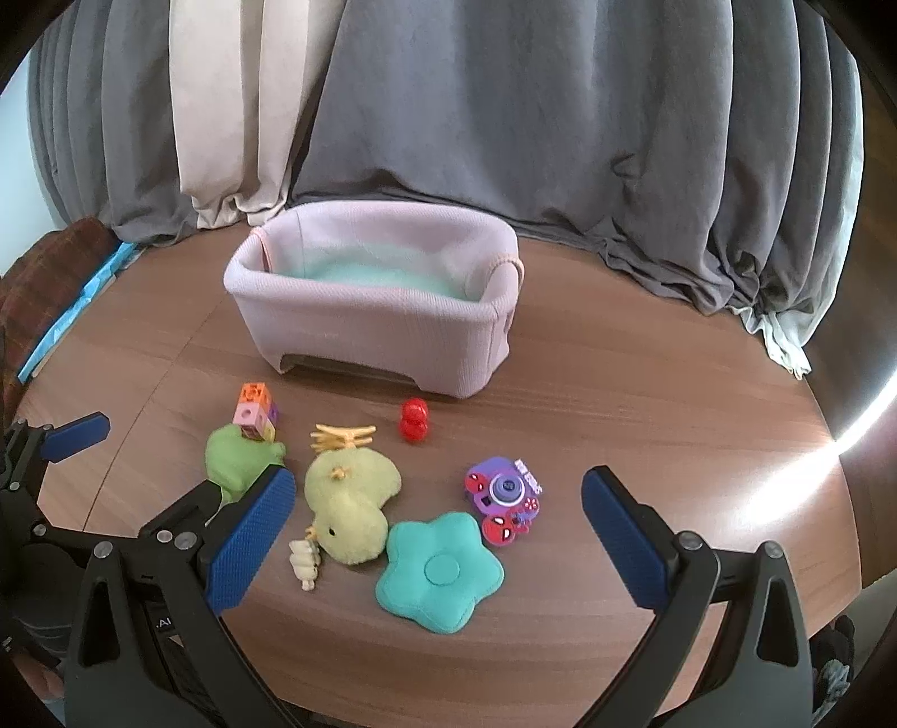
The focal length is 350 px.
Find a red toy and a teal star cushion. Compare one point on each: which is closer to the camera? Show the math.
Red toy: at (415, 419), depth ≈ 25.1 cm
Teal star cushion: at (440, 571), depth ≈ 17.8 cm
Depths: 17.8 < 25.1
Closer: teal star cushion
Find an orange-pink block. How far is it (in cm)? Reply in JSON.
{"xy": [254, 409], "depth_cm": 23.1}
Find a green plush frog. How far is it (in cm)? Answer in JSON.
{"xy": [239, 456], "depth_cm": 19.9}
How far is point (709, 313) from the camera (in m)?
0.419
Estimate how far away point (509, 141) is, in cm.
41.9
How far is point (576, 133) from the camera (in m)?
0.354
